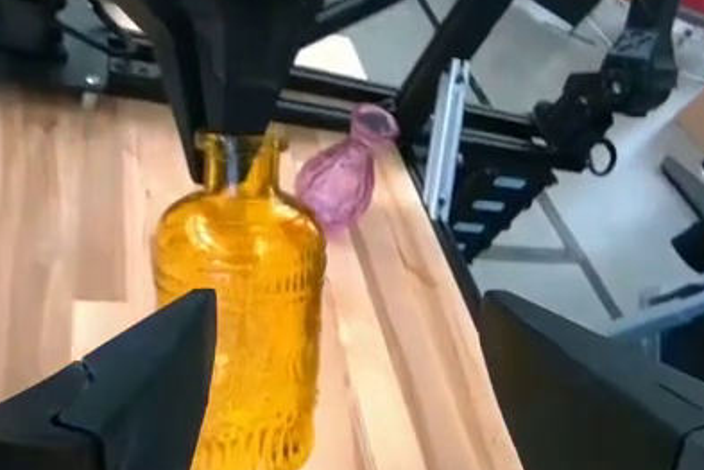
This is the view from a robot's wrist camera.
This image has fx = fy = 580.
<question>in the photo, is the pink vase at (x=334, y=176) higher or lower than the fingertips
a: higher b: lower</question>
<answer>a</answer>
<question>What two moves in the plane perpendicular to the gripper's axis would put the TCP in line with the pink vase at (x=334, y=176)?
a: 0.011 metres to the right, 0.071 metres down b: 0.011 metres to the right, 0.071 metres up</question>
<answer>a</answer>
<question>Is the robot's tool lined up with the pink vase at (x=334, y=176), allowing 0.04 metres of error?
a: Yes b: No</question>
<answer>b</answer>
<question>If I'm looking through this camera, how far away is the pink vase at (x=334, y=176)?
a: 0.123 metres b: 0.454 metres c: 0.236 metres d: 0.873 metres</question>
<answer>b</answer>
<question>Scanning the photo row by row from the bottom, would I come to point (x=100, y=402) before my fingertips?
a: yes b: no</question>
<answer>a</answer>
